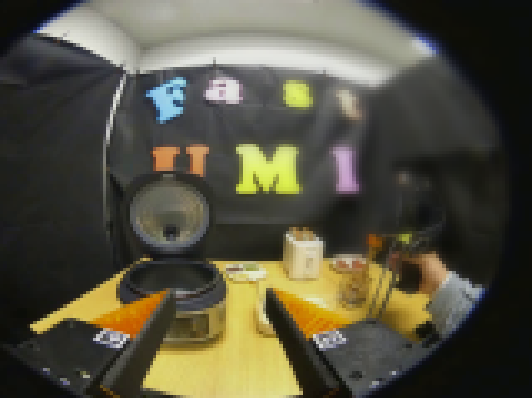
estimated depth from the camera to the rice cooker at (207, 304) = 0.26 meters
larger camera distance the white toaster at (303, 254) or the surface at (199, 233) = The white toaster at (303, 254)
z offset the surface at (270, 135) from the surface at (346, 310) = 0.62 meters
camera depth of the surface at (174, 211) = 0.42 meters
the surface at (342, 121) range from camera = 1.10 meters
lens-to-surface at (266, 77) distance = 1.04 meters
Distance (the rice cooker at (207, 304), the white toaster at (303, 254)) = 0.46 meters
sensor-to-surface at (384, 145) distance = 1.11 meters
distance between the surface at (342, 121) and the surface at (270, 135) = 0.51 meters
